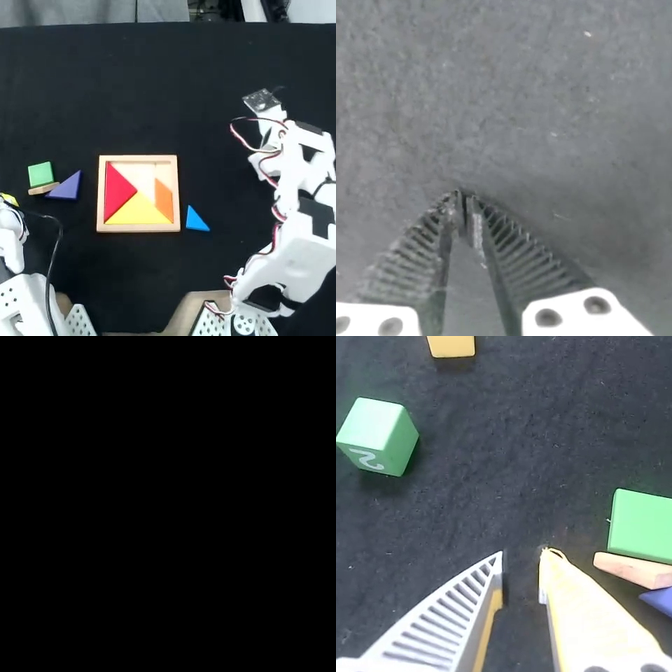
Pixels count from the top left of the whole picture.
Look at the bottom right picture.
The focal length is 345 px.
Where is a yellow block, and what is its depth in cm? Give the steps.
Position in the image: (449, 340)
Edges: (428, 342), (474, 342)
Size in the image = 474 - 428 = 46 px
True size ≈ 2.9 cm
Depth = focal length × true size / size in the image = 345 × 2.9 / 46 = 21.8 cm
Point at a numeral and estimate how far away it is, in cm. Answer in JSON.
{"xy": [368, 459], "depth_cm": 18.2}
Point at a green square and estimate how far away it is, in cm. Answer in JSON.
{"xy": [645, 526], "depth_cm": 17.3}
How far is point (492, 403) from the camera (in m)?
0.213
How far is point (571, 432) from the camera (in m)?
0.203
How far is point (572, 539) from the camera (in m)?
0.178
